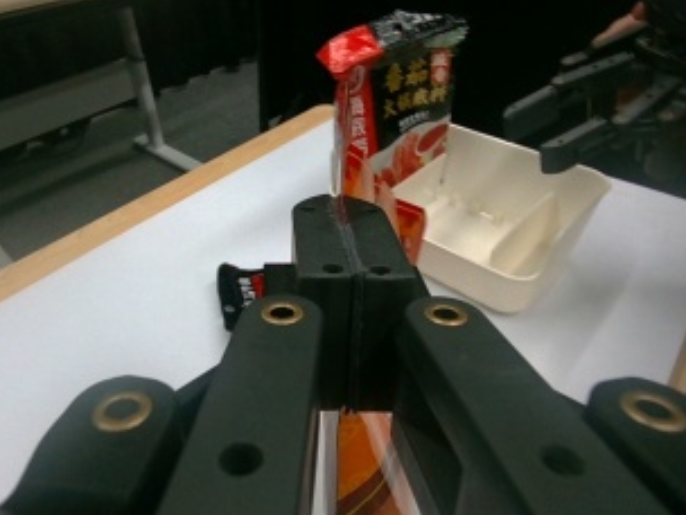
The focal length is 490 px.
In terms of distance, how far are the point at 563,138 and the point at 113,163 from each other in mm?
2011

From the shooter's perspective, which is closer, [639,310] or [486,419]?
[486,419]

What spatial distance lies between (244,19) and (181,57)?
17.88 inches

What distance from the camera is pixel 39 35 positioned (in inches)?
72.45

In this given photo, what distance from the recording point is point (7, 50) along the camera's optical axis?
5.775 ft

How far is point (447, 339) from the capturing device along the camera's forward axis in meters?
0.072

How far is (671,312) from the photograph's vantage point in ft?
1.512

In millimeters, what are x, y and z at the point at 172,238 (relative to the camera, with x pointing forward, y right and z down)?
(524, -188, -21)

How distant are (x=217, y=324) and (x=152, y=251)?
5.25 inches

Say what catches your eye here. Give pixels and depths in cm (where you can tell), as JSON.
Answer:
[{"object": "red-and-black pouch", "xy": [396, 114], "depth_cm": 48.3}, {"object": "cream tray", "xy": [502, 231]}]

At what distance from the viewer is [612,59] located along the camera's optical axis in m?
0.347

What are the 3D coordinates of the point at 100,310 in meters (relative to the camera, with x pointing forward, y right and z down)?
(0.438, -0.227, 0.050)

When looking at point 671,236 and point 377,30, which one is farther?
point 671,236

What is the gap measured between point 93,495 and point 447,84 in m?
0.509

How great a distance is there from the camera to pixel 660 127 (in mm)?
307

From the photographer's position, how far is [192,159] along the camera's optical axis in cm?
190.9

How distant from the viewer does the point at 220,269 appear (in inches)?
17.91

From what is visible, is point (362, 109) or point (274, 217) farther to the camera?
point (274, 217)
